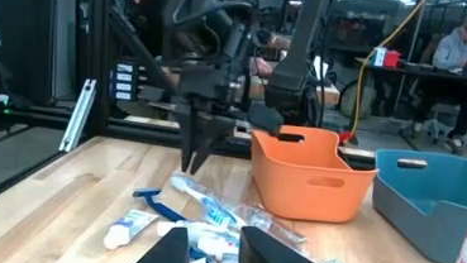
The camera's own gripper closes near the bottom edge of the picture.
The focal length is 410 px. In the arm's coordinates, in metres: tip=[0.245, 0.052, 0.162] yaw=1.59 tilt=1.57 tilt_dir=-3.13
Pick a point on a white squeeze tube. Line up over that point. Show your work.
White squeeze tube: at (138, 219)
Spot straight below the gripper: below the picture
Gap right in the picture ≈ -0.051 m
Gap up in the picture ≈ 0.334 m
Picture right, in the arm's axes = (cos(yaw), sin(yaw)) = (cos(1.59), sin(1.59)) = (-0.019, 1.000)
Picture up, in the arm's axes = (-sin(yaw), cos(yaw)) = (-1.000, -0.019)
Move = gap right × picture right + gap up × picture up = -0.051 × (-0.019, 1.000) + 0.334 × (-1.000, -0.019) = (-0.333, -0.057) m
Target = tip + move = (0.245, 0.052) + (-0.333, -0.057) = (-0.088, -0.005) m
Distance to move = √((-0.333)² + (-0.057)²) = 0.338 m
Lined up before moving (within 0.02 m)? 0.338 ≥ 0.02, so no
